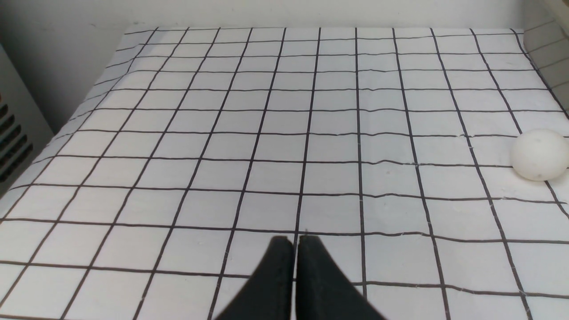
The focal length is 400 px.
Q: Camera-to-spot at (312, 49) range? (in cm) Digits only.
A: 47.5
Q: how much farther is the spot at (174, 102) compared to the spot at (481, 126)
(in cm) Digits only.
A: 5.6
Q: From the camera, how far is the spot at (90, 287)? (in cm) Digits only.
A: 25.5
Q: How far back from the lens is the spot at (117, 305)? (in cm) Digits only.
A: 24.5
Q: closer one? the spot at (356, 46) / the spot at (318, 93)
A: spot at (318, 93)
